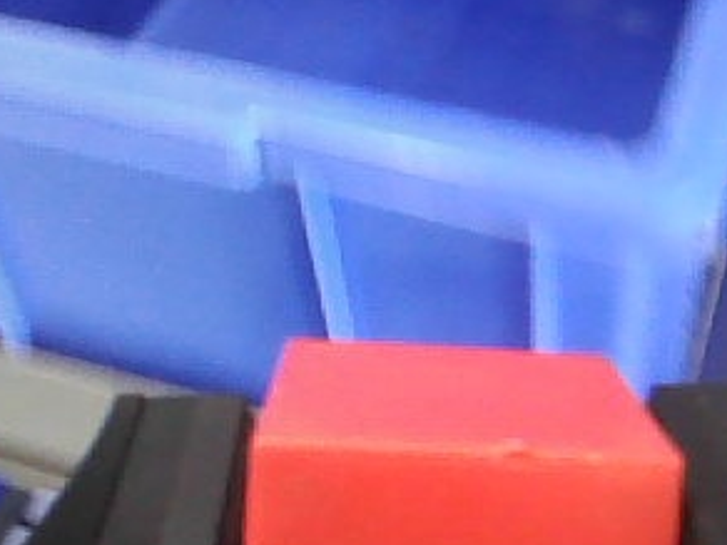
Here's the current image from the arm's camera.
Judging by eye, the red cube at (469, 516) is 10 centimetres from the camera.
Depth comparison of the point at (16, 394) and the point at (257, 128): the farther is the point at (16, 394).
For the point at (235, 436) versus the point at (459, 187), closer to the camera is the point at (235, 436).
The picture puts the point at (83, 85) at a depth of 34 centimetres.
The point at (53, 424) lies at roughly 47 centimetres from the camera.
